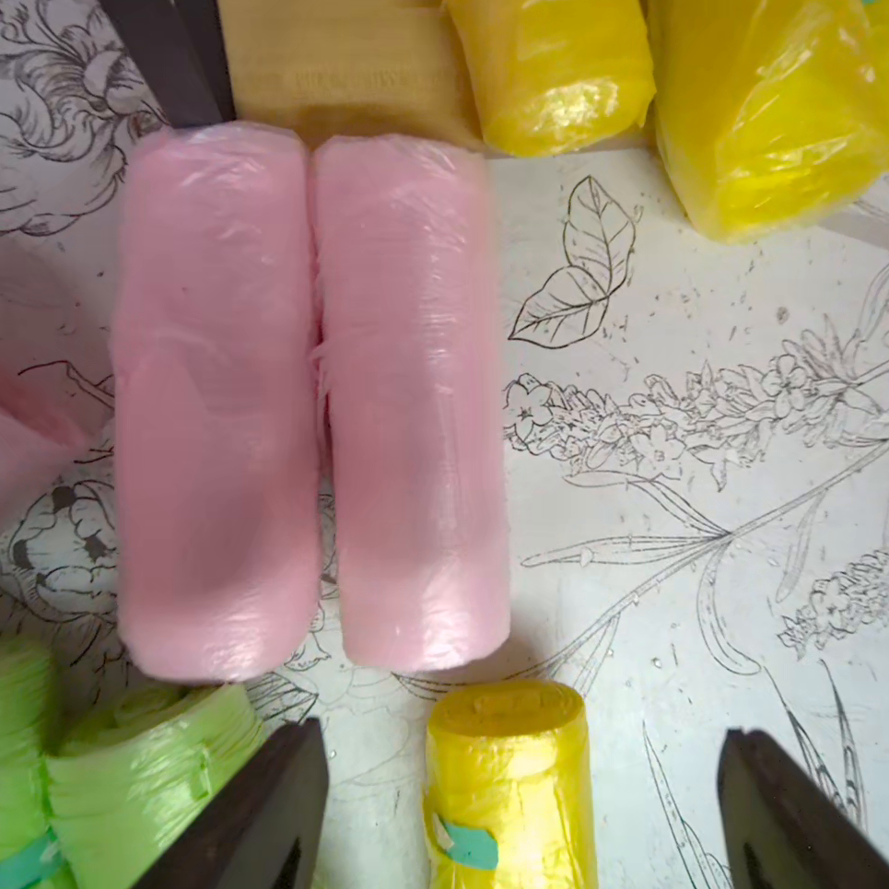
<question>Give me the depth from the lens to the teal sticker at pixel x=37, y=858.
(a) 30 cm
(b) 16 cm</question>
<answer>b</answer>
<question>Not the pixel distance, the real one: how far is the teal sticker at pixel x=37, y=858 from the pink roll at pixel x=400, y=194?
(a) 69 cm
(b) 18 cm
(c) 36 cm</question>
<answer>b</answer>
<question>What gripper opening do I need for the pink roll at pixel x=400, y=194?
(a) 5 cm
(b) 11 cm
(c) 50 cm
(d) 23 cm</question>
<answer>a</answer>
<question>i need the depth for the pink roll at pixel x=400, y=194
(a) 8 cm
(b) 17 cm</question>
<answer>b</answer>
